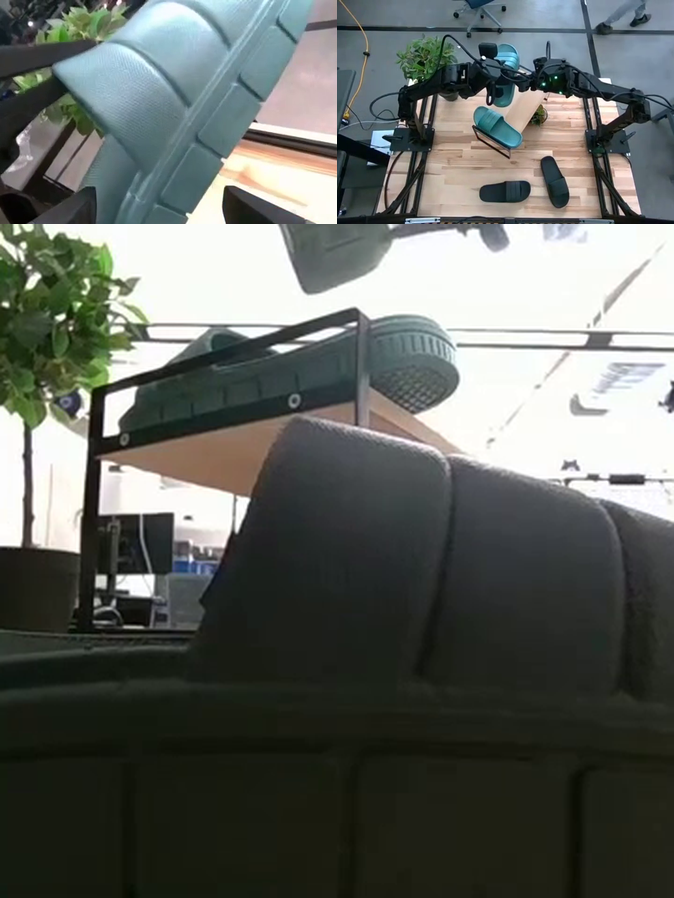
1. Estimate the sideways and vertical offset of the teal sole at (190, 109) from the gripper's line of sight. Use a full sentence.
Move 1.0 cm to the right and 3.4 cm up to align with the teal sole at (190, 109).
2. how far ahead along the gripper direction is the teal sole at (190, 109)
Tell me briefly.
That'd be 0.8 cm.
